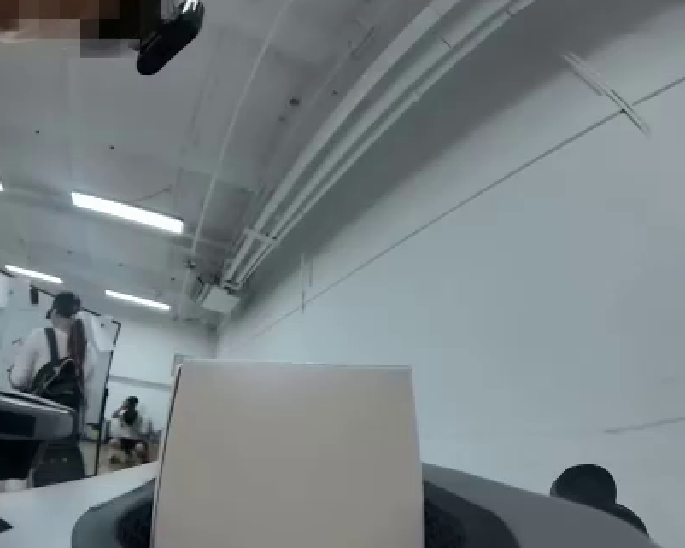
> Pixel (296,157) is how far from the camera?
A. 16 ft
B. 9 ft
B
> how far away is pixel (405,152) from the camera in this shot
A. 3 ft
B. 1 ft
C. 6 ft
C
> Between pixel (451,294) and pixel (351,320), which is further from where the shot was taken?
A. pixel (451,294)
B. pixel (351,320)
B
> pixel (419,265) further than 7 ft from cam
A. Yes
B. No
B
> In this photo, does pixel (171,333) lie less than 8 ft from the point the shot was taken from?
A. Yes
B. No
B
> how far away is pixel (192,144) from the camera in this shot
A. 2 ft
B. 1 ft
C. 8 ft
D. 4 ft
C
